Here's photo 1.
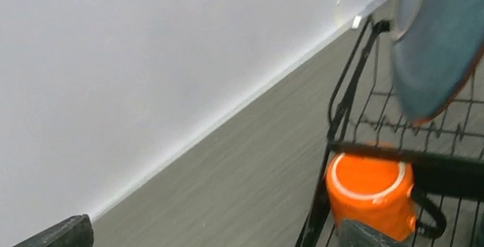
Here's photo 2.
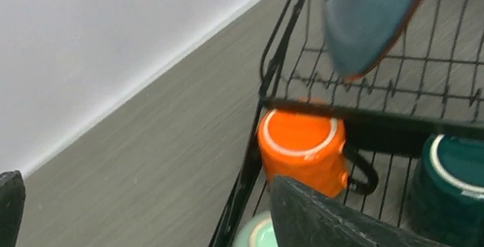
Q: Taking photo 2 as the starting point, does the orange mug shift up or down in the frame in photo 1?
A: down
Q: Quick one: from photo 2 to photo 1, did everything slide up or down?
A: down
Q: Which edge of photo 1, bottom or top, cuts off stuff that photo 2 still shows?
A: bottom
